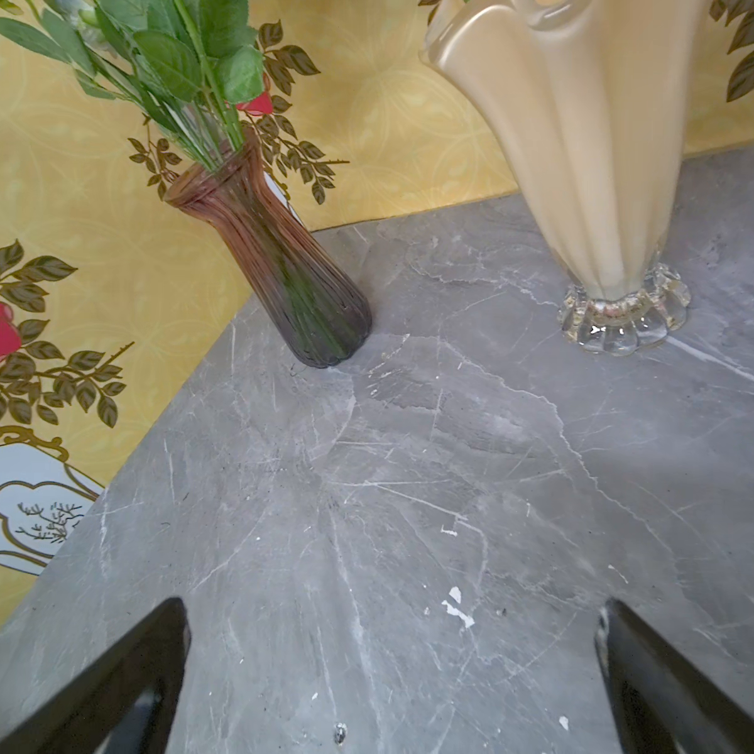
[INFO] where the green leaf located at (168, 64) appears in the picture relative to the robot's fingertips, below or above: above
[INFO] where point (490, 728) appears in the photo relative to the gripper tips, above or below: below
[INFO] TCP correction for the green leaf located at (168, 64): left 15.4 cm, up 13.9 cm
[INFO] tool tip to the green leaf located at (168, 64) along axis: 29.1 cm
